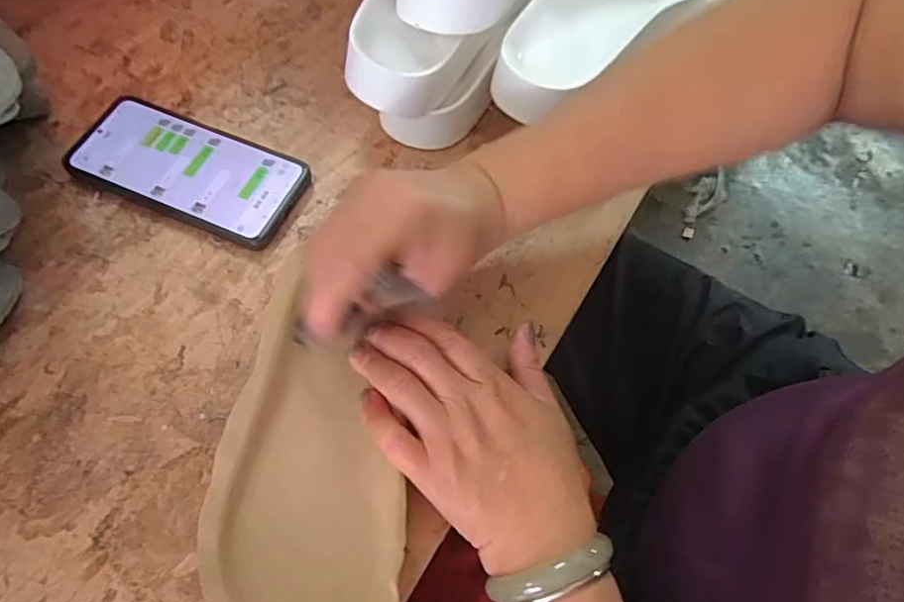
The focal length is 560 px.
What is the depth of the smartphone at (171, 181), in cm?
40.1
